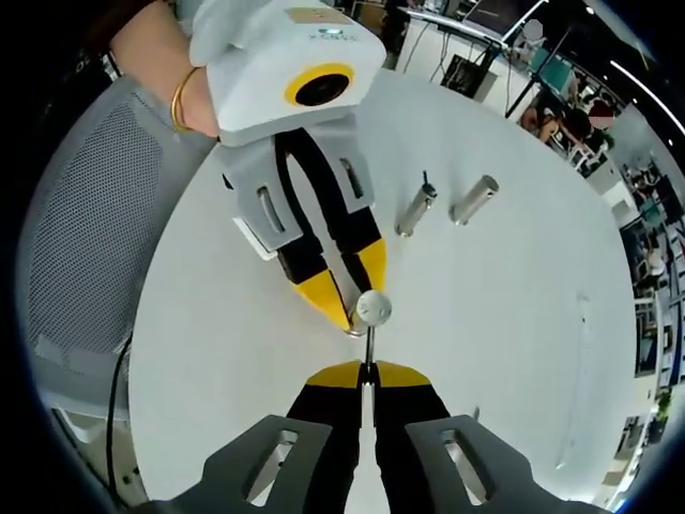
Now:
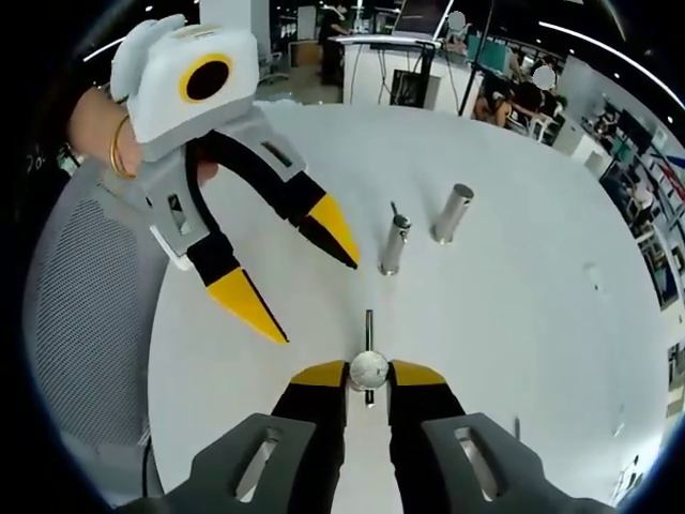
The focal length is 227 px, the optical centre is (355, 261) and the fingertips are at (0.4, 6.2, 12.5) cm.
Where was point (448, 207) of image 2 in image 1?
[473, 193]
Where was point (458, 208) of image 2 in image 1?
[481, 196]
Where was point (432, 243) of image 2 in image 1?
[448, 221]
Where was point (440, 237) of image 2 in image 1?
[456, 217]
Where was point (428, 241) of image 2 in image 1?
[445, 218]
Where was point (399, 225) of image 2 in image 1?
[427, 192]
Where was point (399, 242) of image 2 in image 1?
[422, 208]
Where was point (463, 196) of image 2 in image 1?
[489, 187]
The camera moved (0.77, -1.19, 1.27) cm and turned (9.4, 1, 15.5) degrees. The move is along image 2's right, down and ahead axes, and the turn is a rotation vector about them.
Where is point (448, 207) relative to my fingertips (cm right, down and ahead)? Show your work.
Match in image 1: (473, 193)
Lens distortion: too large to triangulate
Estimated depth ≈ 18.8 cm
Right of the camera ≈ 8.3 cm
Down from the camera ≈ -4.8 cm
From the fingertips = (right, down, depth) − fingertips = (8.3, -4.8, 18.8) − (0.4, 6.2, 12.5) = (7.9, -11.0, 6.3) cm
Would the fingertips close on that exact spot? no
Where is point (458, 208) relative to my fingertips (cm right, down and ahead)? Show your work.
Match in image 1: (481, 196)
Lens distortion: too large to triangulate
Estimated depth ≈ 18.0 cm
Right of the camera ≈ 8.9 cm
Down from the camera ≈ -4.6 cm
From the fingertips = (right, down, depth) − fingertips = (8.9, -4.6, 18.0) − (0.4, 6.2, 12.5) = (8.5, -10.8, 5.5) cm
Would the fingertips close on that exact spot? no
